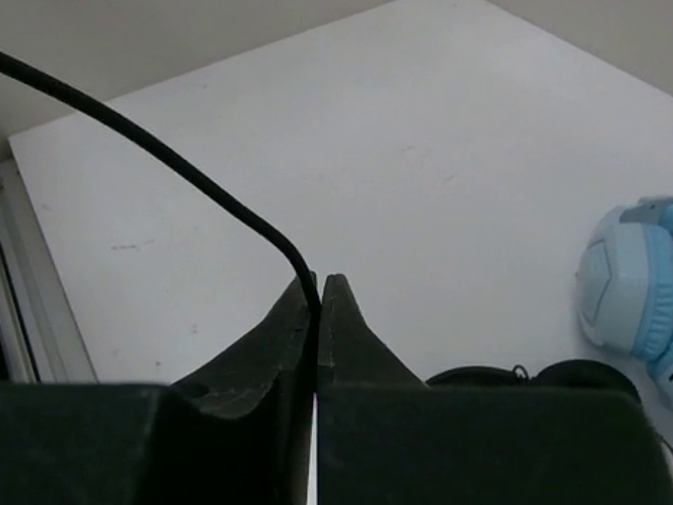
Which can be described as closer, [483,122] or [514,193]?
[514,193]

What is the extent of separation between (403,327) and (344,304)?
0.362 meters

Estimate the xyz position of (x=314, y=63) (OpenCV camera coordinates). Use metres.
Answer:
(-0.030, -0.254, 0.749)

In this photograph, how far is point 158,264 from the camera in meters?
0.533

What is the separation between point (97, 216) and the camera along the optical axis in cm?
58.0

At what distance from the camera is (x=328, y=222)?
21.84 inches

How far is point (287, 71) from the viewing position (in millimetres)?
739

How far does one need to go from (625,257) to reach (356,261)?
225 millimetres

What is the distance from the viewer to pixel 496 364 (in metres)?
0.445

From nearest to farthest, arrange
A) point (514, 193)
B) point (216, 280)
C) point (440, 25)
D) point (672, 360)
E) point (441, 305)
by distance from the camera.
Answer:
point (672, 360)
point (441, 305)
point (216, 280)
point (514, 193)
point (440, 25)

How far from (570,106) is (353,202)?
300 millimetres

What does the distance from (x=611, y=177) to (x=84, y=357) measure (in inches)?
20.70

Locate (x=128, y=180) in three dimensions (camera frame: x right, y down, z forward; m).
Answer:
(-0.225, -0.078, 0.614)

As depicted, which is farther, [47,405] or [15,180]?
[15,180]

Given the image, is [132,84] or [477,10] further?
[477,10]

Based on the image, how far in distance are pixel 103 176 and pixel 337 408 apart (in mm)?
645

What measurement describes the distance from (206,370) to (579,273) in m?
0.419

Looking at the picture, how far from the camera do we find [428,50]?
0.755 metres

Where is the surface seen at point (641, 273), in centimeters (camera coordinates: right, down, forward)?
(20.3, 1.4, 37.6)

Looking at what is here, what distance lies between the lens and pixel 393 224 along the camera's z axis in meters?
0.548

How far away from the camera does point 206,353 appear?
46.7 centimetres

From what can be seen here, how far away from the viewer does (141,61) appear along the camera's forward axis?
2.312 feet

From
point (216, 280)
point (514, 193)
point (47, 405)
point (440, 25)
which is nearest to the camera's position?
point (47, 405)
